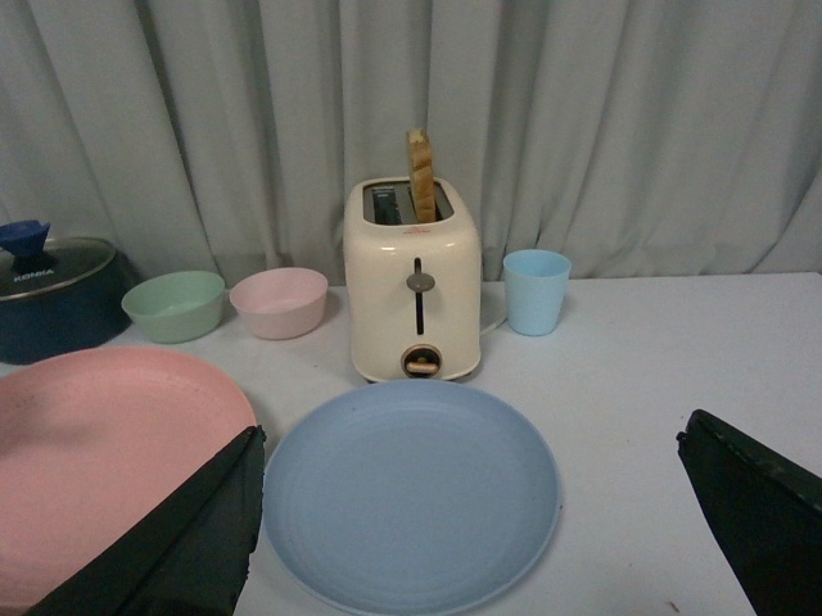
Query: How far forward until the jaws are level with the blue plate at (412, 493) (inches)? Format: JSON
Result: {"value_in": 8.0}
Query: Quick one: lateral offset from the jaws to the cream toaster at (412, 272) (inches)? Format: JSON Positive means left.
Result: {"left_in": 0.3}
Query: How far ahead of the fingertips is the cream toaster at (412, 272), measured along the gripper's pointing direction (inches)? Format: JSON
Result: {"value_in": 13.3}
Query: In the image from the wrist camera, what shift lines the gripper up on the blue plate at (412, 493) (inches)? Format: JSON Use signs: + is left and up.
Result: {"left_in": 0.3, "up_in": -10.1}
